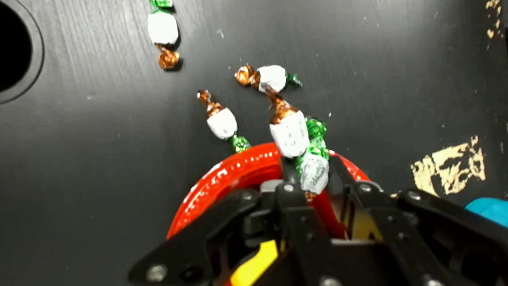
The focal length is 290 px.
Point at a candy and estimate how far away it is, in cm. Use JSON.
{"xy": [270, 74], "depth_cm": 23.4}
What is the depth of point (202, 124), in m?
0.25
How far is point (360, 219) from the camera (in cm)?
11.1
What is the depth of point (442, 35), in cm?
26.6
